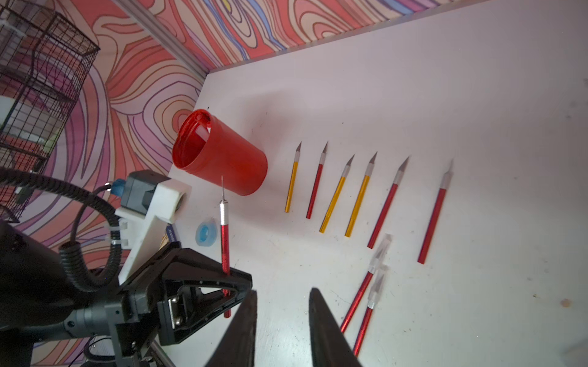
Q: To make the red cup's bounding box enclose the translucent cap at (382, 249) as well, do you extend it on the right or left side?
A: right
Q: If the image were wrongly displayed as its mirror image, which way would one look from the red cup to find the translucent cap at (382, 249), left or right?
A: left
Q: Rejecting the object shown lower in the frame, which of the red cup or the translucent cap at (382, 249) would be chosen?
A: the red cup
